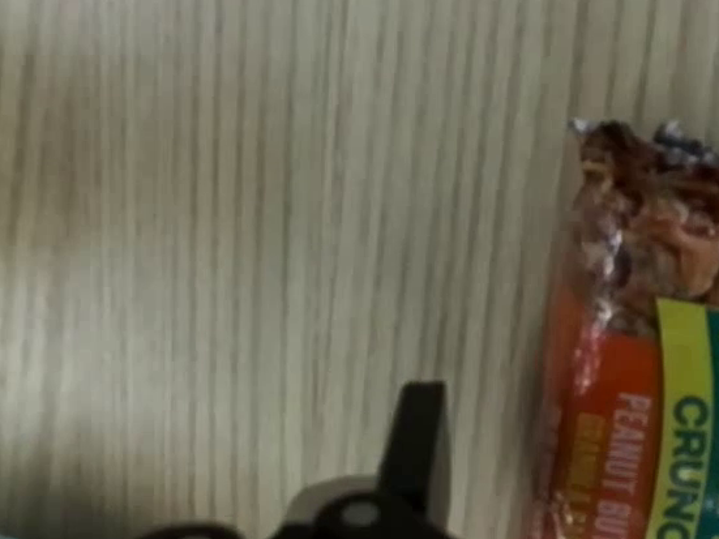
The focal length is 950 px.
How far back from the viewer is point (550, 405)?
155 mm

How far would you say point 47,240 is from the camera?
197 mm

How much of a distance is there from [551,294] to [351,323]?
38 mm

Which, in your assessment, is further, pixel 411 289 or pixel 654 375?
pixel 411 289

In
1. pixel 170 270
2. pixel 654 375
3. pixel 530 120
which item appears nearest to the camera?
pixel 654 375

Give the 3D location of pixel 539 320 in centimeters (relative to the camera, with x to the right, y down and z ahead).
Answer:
(3.3, 0.9, 17.4)

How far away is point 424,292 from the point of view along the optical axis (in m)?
0.179

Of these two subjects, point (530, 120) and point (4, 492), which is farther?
point (4, 492)

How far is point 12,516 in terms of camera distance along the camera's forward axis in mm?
209

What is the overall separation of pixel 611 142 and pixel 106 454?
0.391ft

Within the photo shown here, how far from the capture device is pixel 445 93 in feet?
0.565

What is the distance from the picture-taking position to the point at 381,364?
18.3 centimetres

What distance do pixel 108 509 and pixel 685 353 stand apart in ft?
0.402

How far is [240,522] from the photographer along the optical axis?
196 millimetres

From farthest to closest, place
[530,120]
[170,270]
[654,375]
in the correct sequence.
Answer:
1. [170,270]
2. [530,120]
3. [654,375]

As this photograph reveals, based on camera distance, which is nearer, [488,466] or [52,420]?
[488,466]

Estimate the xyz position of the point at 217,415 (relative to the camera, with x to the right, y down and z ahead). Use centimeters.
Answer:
(-2.7, 2.9, 19.3)

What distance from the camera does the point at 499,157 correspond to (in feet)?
0.562

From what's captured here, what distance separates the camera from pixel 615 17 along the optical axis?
162 millimetres

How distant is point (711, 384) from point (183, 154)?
4.15 inches

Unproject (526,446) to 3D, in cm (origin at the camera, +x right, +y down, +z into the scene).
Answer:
(3.2, 3.4, 17.8)

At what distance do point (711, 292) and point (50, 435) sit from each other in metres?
0.134

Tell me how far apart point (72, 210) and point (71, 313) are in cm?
2.0
